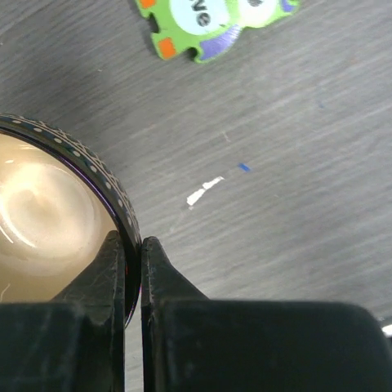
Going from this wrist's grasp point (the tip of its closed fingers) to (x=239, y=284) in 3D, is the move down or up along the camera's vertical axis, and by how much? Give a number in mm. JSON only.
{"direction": "down", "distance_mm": 43}

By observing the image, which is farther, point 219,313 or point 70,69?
point 70,69

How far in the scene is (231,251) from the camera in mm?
246

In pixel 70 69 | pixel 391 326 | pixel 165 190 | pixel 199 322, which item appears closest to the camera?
pixel 199 322

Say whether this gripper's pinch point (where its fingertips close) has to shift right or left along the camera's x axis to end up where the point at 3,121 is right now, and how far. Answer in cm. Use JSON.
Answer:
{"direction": "left", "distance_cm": 3.8}

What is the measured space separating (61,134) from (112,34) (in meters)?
0.095

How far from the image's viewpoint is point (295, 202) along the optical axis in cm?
23.6

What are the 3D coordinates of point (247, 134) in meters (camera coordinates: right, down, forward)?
(0.030, -0.036, 0.215)

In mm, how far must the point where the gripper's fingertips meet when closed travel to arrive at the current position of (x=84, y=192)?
34

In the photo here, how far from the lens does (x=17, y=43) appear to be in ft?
0.597

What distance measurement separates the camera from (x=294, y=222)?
0.791 feet

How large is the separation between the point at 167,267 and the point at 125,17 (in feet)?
0.469

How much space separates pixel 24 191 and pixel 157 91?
9.2 cm

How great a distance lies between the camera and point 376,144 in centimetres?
22.6

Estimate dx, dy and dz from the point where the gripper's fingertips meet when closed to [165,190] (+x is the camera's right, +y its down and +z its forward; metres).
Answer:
(0.006, -0.023, 0.077)

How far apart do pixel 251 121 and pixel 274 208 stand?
5.9 cm

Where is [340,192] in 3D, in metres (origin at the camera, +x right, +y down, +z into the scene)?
(0.089, -0.002, 0.236)

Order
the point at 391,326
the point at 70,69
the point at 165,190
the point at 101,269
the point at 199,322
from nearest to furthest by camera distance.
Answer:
the point at 199,322 → the point at 101,269 → the point at 70,69 → the point at 165,190 → the point at 391,326

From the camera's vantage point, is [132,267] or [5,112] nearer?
[132,267]

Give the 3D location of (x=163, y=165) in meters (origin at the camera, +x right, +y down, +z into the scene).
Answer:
(-0.020, -0.019, 0.218)

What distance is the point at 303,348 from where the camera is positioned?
3.3 centimetres

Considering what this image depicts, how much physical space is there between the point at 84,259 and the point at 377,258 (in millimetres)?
199

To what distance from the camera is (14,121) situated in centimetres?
11.0

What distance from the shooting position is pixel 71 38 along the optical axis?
0.605ft

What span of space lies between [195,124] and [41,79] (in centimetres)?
9.2

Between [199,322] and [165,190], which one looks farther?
[165,190]

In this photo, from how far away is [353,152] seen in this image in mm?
226
